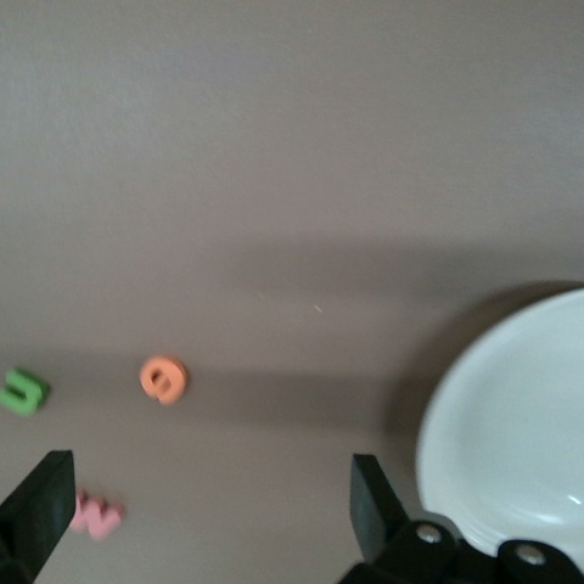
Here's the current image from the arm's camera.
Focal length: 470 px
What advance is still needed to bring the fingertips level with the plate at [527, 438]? About 108 mm
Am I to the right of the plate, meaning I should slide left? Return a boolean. False
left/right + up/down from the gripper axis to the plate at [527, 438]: Right by 178 mm; down by 39 mm
